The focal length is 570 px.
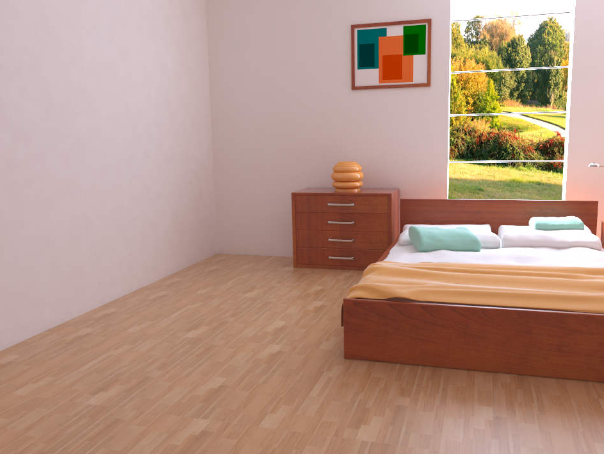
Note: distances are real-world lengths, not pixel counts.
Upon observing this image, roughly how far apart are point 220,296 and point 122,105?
4.78 feet

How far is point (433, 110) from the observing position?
4.56 meters

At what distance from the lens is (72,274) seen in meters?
3.46

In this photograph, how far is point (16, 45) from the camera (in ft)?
9.86

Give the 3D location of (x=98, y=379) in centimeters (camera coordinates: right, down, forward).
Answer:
(-91, 68, 257)

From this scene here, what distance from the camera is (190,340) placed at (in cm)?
303

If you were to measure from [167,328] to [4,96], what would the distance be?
1.49m

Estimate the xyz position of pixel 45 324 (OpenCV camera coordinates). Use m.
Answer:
(-1.46, 0.55, 3.25)

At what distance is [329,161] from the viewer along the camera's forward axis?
4.88 m

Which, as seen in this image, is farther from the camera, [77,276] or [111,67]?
[111,67]

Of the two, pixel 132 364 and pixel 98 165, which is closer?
pixel 132 364

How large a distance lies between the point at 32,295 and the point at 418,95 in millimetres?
3160

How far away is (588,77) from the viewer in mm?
4189

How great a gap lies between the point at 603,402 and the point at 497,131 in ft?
15.2

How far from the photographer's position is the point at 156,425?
2.13 m

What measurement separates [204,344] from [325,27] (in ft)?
9.64

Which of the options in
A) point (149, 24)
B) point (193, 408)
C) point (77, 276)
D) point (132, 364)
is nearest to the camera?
point (193, 408)

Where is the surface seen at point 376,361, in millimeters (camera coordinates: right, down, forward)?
(352, 636, 2684)

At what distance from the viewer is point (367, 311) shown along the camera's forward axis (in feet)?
8.71

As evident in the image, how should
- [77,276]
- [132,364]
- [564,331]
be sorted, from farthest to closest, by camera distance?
[77,276], [132,364], [564,331]

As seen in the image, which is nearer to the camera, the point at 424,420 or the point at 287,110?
the point at 424,420

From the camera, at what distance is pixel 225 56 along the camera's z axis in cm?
502

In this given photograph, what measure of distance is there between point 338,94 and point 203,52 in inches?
49.5
